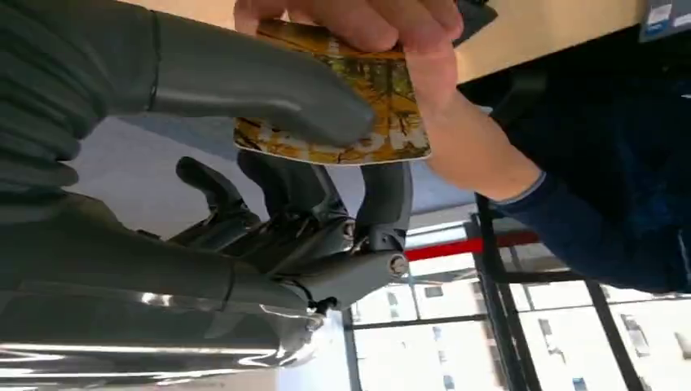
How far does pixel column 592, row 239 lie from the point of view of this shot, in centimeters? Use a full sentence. The camera sees pixel column 592, row 239 at a depth of 47.3 centimeters.
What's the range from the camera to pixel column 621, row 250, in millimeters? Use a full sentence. The estimated depth of pixel column 621, row 250 from the camera is 479 millimeters.
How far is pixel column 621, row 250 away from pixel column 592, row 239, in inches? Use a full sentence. The estimated distance from pixel column 592, row 239 to pixel column 621, row 250 is 1.8 inches.
